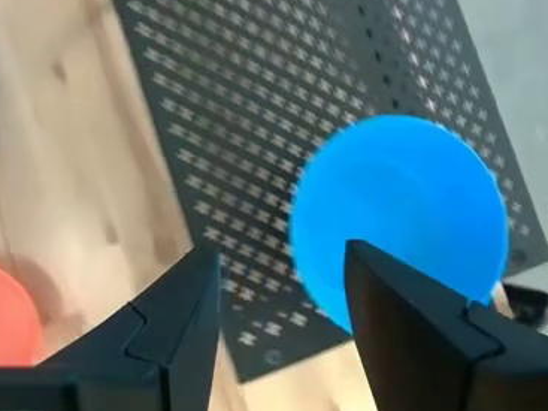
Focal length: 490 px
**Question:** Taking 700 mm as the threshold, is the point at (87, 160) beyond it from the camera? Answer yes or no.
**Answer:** No

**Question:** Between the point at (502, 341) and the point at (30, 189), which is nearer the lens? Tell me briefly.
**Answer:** Going with the point at (502, 341).

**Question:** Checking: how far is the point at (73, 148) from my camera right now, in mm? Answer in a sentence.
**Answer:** I'd say 402 mm.

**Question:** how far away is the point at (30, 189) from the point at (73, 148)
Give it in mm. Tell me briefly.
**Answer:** About 48 mm.

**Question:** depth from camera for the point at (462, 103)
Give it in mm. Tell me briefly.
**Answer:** 321 mm from the camera.

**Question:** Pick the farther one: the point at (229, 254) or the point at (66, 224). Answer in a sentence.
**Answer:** The point at (66, 224) is the farther one.

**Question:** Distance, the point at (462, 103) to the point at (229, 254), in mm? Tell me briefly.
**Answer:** 180 mm

